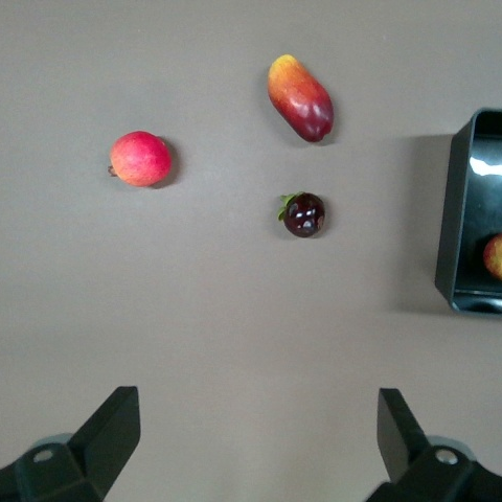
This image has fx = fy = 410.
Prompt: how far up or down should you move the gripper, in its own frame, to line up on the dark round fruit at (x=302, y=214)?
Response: up 83 millimetres

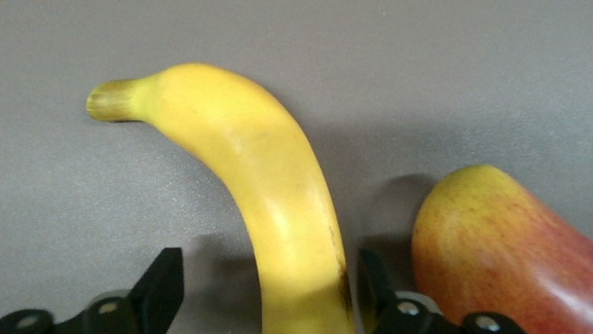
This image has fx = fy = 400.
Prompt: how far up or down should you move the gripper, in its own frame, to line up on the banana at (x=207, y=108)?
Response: up 71 millimetres

